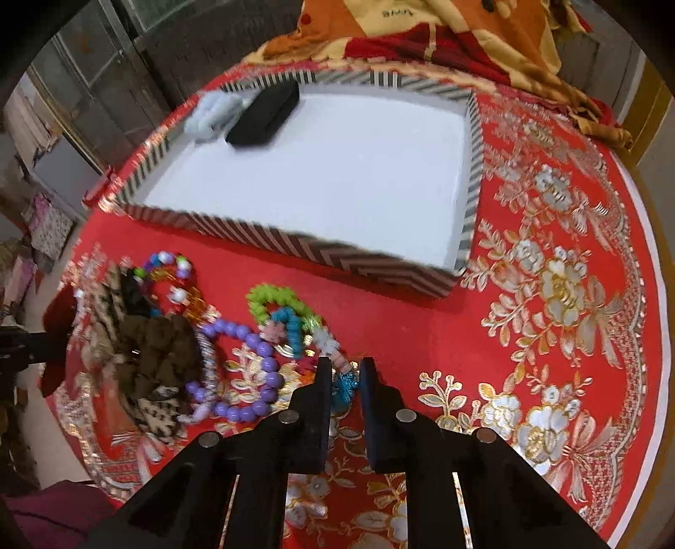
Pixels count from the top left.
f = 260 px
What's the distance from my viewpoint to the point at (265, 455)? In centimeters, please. About 6.1 centimeters
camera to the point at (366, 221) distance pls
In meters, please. About 0.171 meters
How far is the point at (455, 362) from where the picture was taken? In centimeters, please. About 13.5 centimeters
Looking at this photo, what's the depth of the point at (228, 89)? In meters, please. About 0.254 meters
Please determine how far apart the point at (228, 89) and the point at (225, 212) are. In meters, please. About 0.243 meters
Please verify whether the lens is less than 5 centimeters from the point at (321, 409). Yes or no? No
